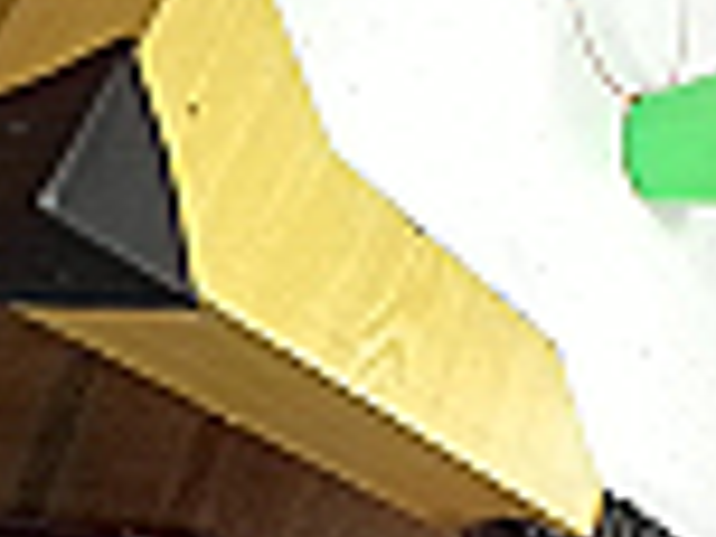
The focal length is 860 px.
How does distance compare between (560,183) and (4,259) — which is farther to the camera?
(560,183)

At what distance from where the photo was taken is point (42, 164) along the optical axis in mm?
212

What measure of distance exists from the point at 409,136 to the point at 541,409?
12.1 cm

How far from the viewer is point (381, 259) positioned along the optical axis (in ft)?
0.920

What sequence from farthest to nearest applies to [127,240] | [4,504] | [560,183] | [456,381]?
[4,504]
[560,183]
[456,381]
[127,240]

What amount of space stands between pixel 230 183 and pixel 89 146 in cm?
4.2

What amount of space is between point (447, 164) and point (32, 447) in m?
0.804

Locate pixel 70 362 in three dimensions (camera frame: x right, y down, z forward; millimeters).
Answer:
(-342, 112, 1016)

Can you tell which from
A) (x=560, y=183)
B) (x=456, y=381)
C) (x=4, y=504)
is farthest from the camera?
(x=4, y=504)

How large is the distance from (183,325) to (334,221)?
5.6cm

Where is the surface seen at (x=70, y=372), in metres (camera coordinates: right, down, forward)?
(-0.341, 0.123, 1.014)

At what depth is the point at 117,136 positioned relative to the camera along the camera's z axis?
0.705ft

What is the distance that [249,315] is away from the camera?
24.3 centimetres

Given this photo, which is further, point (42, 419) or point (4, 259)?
point (42, 419)

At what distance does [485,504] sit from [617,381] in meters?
0.099

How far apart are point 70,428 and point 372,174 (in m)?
0.820

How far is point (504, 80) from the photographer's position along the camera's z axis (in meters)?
0.358

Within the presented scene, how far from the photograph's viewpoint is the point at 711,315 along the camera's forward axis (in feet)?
1.613

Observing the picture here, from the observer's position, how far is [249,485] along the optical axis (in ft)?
3.884

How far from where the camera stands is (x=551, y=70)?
381 millimetres

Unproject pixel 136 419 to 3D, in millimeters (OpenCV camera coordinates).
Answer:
(-277, 189, 1071)

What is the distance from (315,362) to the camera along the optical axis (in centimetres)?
26.1

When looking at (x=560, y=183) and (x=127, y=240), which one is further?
(x=560, y=183)
